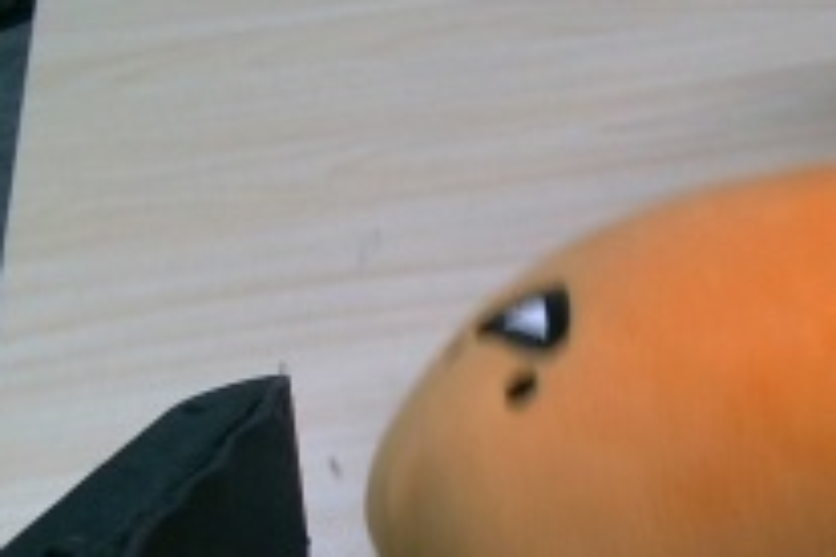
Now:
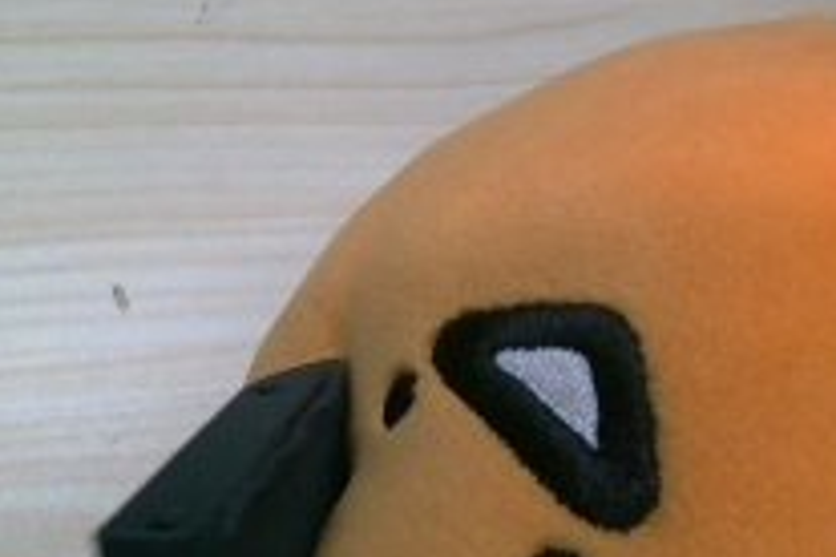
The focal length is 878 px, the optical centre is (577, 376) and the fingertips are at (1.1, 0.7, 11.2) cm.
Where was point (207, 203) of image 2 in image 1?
[386, 396]
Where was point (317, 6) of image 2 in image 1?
[438, 243]
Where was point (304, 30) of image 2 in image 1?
[432, 262]
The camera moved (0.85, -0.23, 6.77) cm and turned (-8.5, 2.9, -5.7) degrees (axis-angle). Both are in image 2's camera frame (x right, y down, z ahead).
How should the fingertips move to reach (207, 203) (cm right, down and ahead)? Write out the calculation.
In image 1: (386, 396)
Lens distortion: small
With the camera's turn undone = (386, 396) rotated by (8.5, -2.9, 5.7) degrees = (342, 243)
Shift in x = 342 - 207 = 135 px
Pixels from centre = 342 - 577 = -235 px
Depth = (focal length · move right - pixels from centre · move ahead) / shift = (878 · 0.85 - (-235) · 6.77) / 135 = (746.3 - (-1590.95)) / 135 = 2337.25 / 135 = 17.3 cm
Right of the camera = (x - centre x) · depth / focal length = (207 - 577) · 17.3 / 878 = -7.3 cm
Down from the camera = (y - centre y) · depth / focal length = (203 - 376) · 17.3 / 878 = -3.4 cm
From the fingertips = (right, down, depth) - fingertips = (-7.3, -3.4, 17.3) - (1.1, 0.7, 11.2) = (-8.4, -4.1, 6.1) cm
Between the fingers? no
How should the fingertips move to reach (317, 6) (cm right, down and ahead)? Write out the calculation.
In image 1: (438, 243)
Lens distortion: small
With the camera's turn undone = (438, 243) rotated by (8.5, -2.9, 5.7) degrees = (407, 88)
Shift in x = 407 - 317 = 90 px
Pixels from centre = 407 - 577 = -170 px
Depth = (focal length · move right - pixels from centre · move ahead) / shift = (878 · 0.85 - (-170) · 6.77) / 90 = (746.3 - (-1150.9)) / 90 = 1897.2 / 90 = 21.1 cm
Right of the camera = (x - centre x) · depth / focal length = (317 - 577) · 21.1 / 878 = -6.2 cm
Down from the camera = (y - centre y) · depth / focal length = (6 - 376) · 21.1 / 878 = -8.9 cm
From the fingertips = (right, down, depth) - fingertips = (-6.2, -8.9, 21.1) - (1.1, 0.7, 11.2) = (-7.3, -9.6, 9.9) cm
Between the fingers? no
